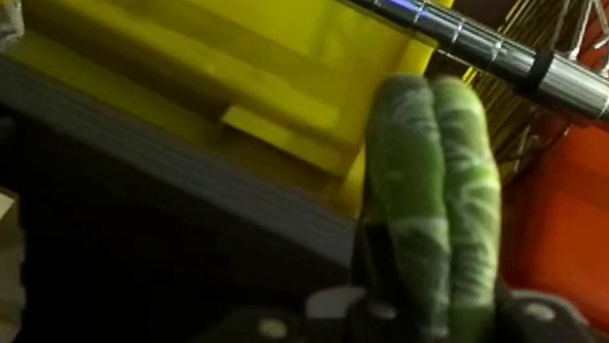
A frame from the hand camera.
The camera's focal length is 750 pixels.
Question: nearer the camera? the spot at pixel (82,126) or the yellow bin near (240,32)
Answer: The spot at pixel (82,126).

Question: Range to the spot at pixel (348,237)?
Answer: 13.5 inches.

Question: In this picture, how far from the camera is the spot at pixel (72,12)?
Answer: 19.5 inches.

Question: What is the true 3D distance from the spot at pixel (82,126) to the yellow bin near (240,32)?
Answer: 7.3 inches.

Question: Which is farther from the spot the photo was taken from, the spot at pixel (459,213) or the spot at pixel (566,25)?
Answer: The spot at pixel (566,25).

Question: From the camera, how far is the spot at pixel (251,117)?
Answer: 18.8 inches.

